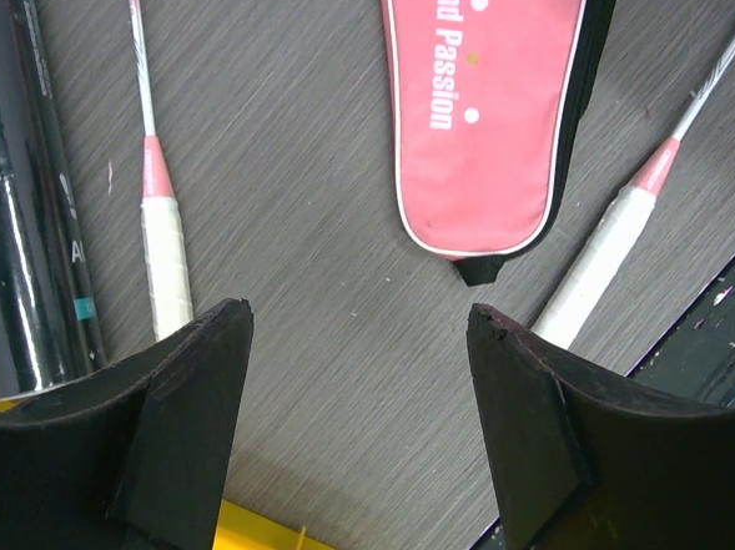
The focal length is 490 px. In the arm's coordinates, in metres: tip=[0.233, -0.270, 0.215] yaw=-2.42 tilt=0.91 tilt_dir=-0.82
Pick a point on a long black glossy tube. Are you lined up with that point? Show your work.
Long black glossy tube: at (19, 201)
Going straight down, the gripper lands at: (372, 289)
Error right in the picture ≈ -0.217 m
Error up in the picture ≈ 0.056 m
Picture right, in the arm's axes = (cos(yaw), sin(yaw)) = (cos(-2.42), sin(-2.42)) = (-0.751, -0.661)
Picture up, in the arm's axes = (-sin(yaw), cos(yaw)) = (0.661, -0.751)
Move = error right × picture right + error up × picture up = -0.217 × (-0.751, -0.661) + 0.056 × (0.661, -0.751) = (0.200, 0.101) m
Target = tip + move = (0.233, -0.270) + (0.200, 0.101) = (0.433, -0.169) m
Length of the move = √(0.200² + 0.101²) = 0.224 m
Lined up (within 0.02 m)? 0.224 ≥ 0.02, so no
